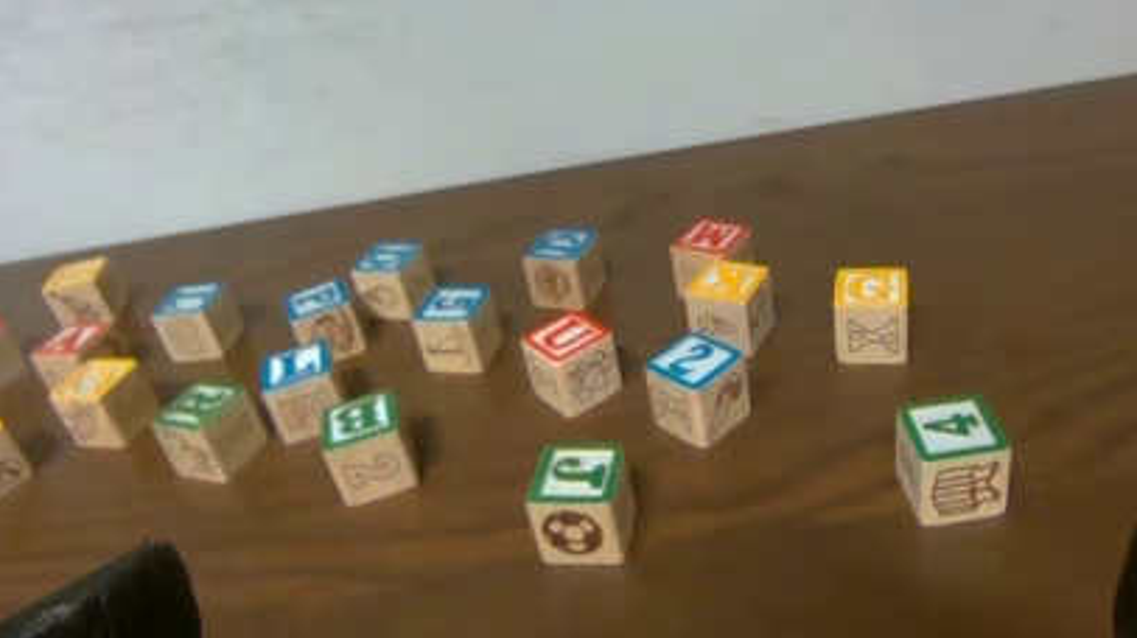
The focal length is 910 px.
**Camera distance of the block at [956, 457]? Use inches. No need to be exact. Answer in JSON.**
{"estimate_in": 12}

